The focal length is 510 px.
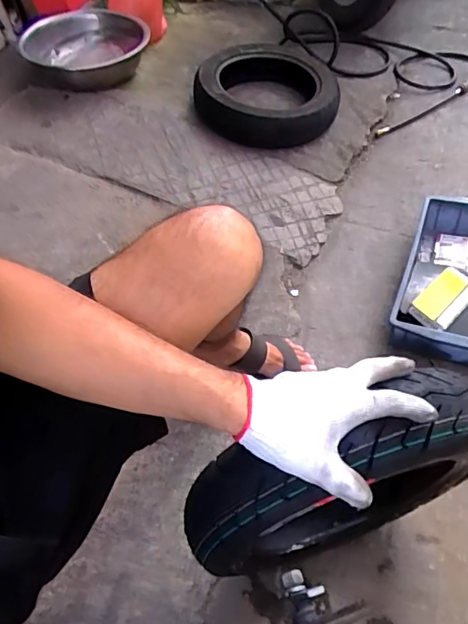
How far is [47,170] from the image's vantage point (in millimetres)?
1240

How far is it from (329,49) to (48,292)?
1593 mm

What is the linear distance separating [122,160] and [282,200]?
41.2 cm

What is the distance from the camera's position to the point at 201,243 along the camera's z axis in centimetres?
45.9

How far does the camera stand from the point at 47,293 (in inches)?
16.09

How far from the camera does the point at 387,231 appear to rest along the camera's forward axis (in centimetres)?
119.6

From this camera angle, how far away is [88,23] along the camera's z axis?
5.009 feet

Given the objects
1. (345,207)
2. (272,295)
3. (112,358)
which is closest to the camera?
(112,358)

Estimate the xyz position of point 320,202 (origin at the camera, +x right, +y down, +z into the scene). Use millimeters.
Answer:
(213, -270, 1245)

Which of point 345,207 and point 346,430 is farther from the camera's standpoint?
point 345,207

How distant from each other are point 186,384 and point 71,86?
51.04 inches

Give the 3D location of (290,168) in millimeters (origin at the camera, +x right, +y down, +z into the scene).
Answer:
(146, -370, 1303)

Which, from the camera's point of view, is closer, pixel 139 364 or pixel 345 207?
pixel 139 364

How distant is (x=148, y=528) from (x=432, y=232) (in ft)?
2.757

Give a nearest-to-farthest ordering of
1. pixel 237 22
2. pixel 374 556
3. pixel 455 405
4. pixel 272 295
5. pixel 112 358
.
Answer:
1. pixel 112 358
2. pixel 455 405
3. pixel 374 556
4. pixel 272 295
5. pixel 237 22

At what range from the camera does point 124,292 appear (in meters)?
0.463

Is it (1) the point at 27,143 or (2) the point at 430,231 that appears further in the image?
(1) the point at 27,143

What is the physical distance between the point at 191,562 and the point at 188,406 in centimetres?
45.6

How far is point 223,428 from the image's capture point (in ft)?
1.409

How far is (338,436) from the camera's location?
1.429 ft

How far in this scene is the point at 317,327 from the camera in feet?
3.426

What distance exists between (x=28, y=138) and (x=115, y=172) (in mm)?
284

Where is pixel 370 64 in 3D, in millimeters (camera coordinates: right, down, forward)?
(442, -803, 1643)
